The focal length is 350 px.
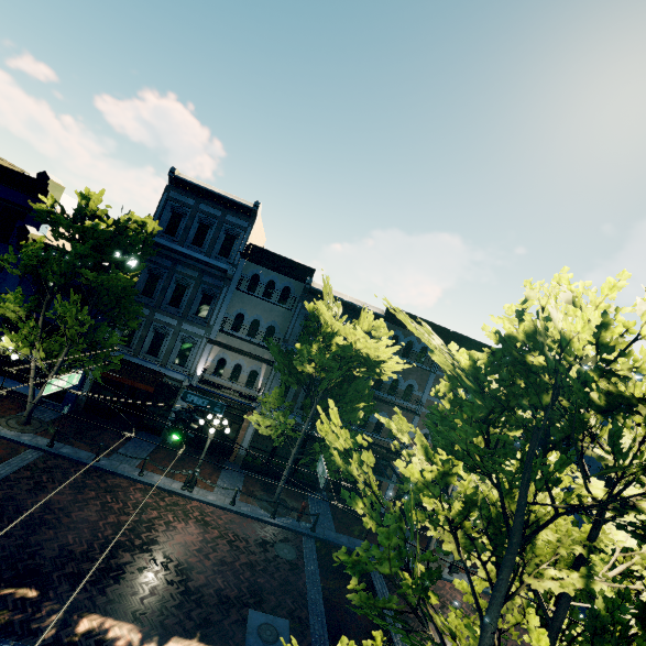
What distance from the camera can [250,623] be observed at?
10.9 metres

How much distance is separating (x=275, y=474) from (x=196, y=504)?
17.8 ft

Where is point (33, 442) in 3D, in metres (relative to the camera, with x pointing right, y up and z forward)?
(-12.42, -5.13, 15.21)

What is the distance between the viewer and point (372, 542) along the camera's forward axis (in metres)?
17.9

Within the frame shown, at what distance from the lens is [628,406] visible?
4.19 meters

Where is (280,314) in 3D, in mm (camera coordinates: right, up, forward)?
(-2570, 542, 20965)

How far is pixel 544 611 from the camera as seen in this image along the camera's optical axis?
5.18 metres

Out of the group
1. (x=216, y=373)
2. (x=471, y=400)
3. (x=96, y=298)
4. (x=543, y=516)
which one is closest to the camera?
(x=471, y=400)

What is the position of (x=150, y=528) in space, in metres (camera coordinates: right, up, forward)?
(-6.40, -7.60, 13.18)

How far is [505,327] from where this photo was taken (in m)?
5.08

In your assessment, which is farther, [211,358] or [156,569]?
[211,358]

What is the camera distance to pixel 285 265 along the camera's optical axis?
2085cm

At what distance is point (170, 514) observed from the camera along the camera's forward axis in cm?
1435

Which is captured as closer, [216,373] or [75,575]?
[75,575]

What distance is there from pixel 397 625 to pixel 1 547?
13217 mm

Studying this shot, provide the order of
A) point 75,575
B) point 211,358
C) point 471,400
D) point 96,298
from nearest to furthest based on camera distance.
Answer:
point 471,400
point 75,575
point 96,298
point 211,358

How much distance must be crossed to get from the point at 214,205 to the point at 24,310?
10374mm

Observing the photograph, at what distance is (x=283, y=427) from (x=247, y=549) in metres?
4.77

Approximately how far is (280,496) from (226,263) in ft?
43.4

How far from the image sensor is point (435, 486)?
5.13m

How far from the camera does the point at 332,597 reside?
13343 millimetres

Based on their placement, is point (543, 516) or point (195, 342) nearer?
point (543, 516)

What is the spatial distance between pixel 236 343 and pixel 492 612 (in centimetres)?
1803
